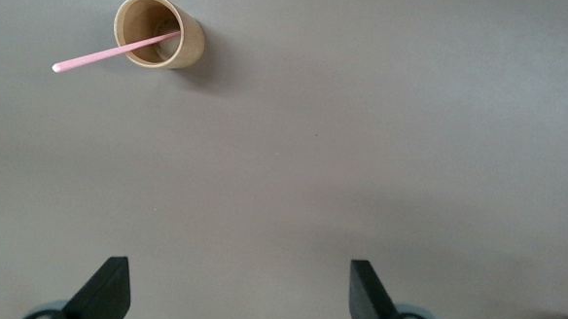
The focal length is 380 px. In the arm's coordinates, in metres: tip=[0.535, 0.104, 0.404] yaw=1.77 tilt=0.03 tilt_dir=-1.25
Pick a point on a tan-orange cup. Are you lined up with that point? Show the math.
Tan-orange cup: pixel (147, 15)
Where the gripper would land: (265, 138)
Gap right in the picture ≈ -0.147 m
Gap up in the picture ≈ 0.172 m
Picture right, in the arm's axes = (cos(yaw), sin(yaw)) = (cos(1.77), sin(1.77)) = (-0.198, 0.980)
Picture up, in the arm's axes = (-sin(yaw), cos(yaw)) = (-0.980, -0.198)
Move = gap right × picture right + gap up × picture up = -0.147 × (-0.198, 0.980) + 0.172 × (-0.980, -0.198) = (-0.139, -0.178) m
New position = tip + move = (0.535, 0.104) + (-0.139, -0.178) = (0.396, -0.074) m
Length of the move = √((-0.139)² + (-0.178)²) = 0.226 m
Lined up (within 0.02 m)? 0.226 ≥ 0.02, so no
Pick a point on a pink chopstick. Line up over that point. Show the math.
Pink chopstick: pixel (78, 61)
Where the gripper would land: (265, 138)
Gap right in the picture ≈ -0.180 m
Gap up in the picture ≈ 0.107 m
Picture right, in the arm's axes = (cos(yaw), sin(yaw)) = (cos(1.77), sin(1.77)) = (-0.198, 0.980)
Picture up, in the arm's axes = (-sin(yaw), cos(yaw)) = (-0.980, -0.198)
Move = gap right × picture right + gap up × picture up = -0.180 × (-0.198, 0.980) + 0.107 × (-0.980, -0.198) = (-0.069, -0.198) m
New position = tip + move = (0.535, 0.104) + (-0.069, -0.198) = (0.466, -0.094) m
Length of the move = √((-0.069)² + (-0.198)²) = 0.210 m
Lined up before moving (within 0.02 m)? 0.210 ≥ 0.02, so no
